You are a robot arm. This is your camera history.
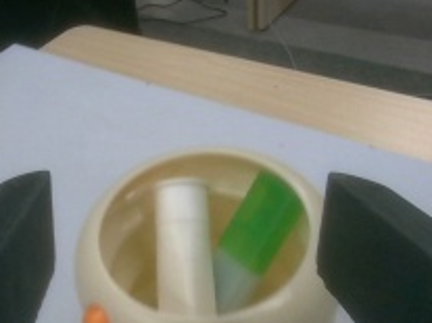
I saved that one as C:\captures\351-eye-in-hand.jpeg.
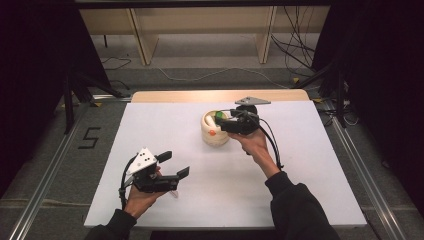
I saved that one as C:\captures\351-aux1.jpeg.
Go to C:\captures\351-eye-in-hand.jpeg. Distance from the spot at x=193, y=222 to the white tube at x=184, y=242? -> Around 1.1 cm.
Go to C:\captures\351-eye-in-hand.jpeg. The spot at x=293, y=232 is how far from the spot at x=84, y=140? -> Around 22.8 cm.
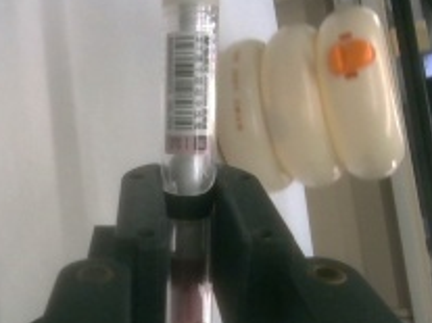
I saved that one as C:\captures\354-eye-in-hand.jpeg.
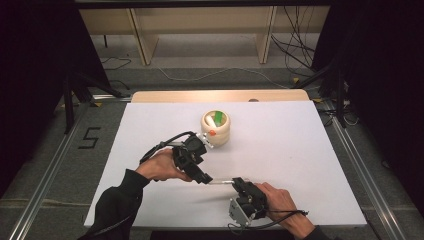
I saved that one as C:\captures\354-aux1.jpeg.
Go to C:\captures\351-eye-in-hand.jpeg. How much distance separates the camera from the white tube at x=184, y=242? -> Around 18.4 cm.
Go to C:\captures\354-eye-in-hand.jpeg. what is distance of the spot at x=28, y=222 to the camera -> Around 13.3 cm.
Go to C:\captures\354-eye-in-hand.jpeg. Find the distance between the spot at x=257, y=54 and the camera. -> Around 27.8 cm.
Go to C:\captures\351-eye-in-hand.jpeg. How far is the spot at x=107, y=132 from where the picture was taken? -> Around 37.0 cm.
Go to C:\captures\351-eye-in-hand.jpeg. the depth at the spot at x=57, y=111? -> Around 39.6 cm.
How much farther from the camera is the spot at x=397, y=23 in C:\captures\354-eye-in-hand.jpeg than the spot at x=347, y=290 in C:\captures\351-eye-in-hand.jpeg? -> 101.3 cm.
